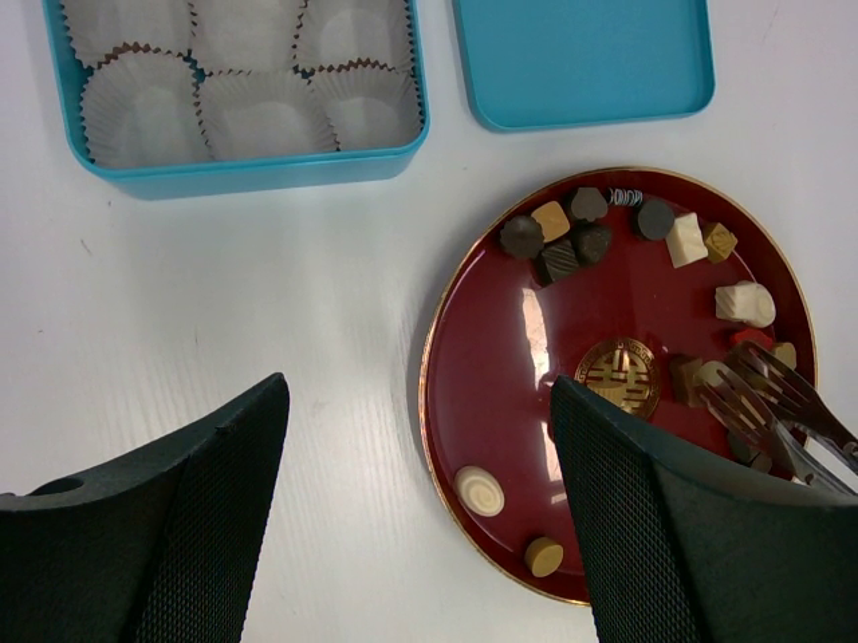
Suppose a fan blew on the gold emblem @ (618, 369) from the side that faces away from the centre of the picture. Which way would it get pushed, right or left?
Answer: left
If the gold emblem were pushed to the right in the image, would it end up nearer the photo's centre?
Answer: no
